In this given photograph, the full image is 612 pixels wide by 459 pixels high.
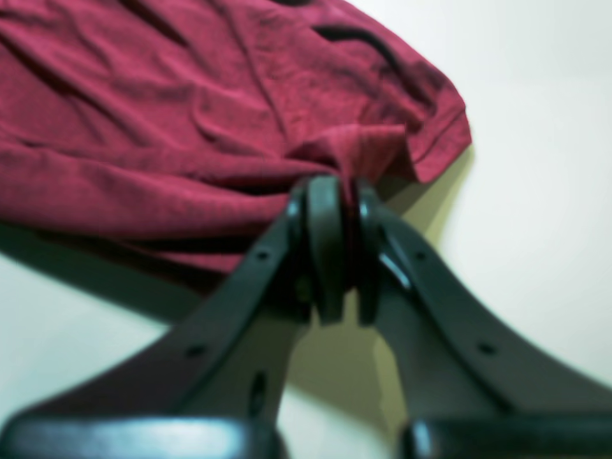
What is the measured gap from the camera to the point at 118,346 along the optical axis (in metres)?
0.180

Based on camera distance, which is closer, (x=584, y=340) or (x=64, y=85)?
(x=584, y=340)

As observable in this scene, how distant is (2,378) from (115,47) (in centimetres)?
19.4

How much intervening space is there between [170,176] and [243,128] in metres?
0.049

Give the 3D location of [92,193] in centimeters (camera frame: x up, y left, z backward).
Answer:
(1.7, 10.1, -17.8)

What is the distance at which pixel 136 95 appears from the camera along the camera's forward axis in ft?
0.713

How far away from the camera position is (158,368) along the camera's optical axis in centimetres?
5.5

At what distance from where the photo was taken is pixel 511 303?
162 millimetres

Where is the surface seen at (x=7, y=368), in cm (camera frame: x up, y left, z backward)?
(-6.7, 14.2, -18.3)

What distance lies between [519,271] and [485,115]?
0.100 m

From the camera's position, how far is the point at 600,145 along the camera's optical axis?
190 mm

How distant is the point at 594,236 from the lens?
0.557 feet

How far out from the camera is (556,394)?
4.3cm

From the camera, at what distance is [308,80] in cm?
20.7

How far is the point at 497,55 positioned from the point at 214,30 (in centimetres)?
18.6

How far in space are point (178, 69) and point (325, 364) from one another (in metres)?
0.188

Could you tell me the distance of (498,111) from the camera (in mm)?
207

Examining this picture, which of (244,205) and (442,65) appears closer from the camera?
(244,205)

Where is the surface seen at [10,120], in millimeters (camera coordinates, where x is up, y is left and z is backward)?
(63, 170, -220)

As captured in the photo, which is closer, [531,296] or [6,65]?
[531,296]

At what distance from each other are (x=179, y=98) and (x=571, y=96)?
243 millimetres
